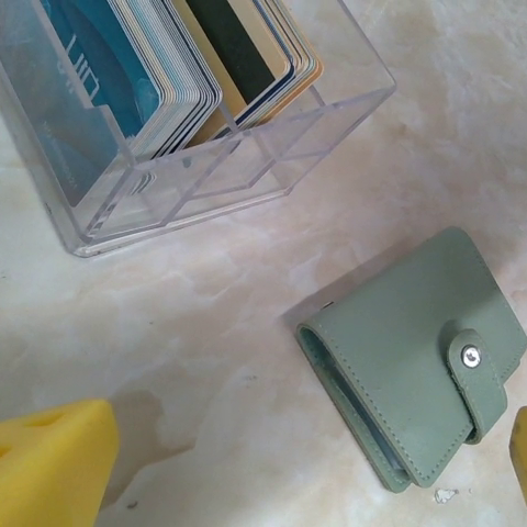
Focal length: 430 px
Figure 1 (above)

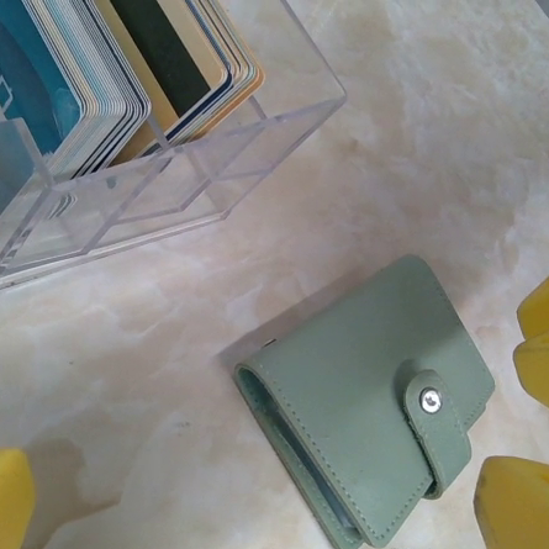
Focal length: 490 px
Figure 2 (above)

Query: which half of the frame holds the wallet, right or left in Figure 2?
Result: right
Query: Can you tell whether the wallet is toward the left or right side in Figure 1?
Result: right
